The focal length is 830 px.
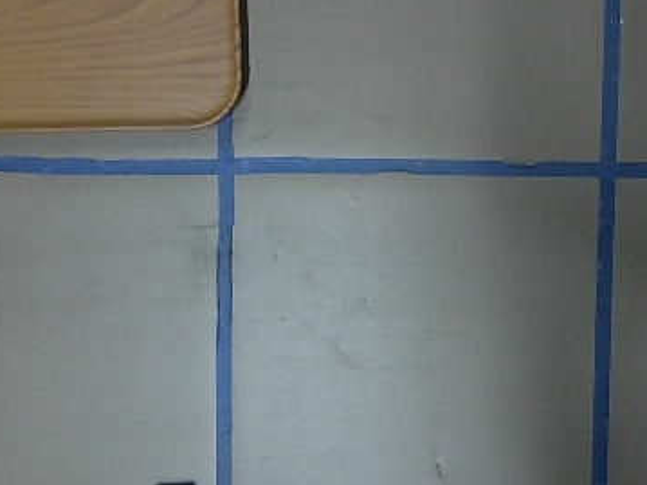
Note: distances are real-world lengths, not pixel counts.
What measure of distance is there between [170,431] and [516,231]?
0.849 ft

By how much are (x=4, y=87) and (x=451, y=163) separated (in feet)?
0.950

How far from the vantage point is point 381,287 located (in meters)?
0.534

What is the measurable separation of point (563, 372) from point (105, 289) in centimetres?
29.9

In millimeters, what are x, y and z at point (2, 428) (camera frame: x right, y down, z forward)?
(-209, 121, 571)

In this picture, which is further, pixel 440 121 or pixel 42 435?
pixel 42 435

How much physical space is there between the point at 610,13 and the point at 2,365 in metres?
0.451

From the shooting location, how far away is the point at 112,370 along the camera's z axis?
559 mm

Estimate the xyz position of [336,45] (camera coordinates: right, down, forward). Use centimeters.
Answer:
(0.8, -12.4, 52.1)

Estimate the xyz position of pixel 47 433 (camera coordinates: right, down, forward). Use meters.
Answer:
(-0.179, 0.124, 0.568)

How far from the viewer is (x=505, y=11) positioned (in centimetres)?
50.8

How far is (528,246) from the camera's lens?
1.709 ft

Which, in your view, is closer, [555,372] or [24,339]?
[555,372]

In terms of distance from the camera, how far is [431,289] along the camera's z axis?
0.531 m

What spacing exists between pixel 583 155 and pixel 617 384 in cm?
14.7

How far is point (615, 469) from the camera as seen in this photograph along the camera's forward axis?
53.0cm

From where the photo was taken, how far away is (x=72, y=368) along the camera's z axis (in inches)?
22.12

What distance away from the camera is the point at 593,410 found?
527 mm

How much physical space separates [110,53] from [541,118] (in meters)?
0.276

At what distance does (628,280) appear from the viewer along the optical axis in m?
0.516
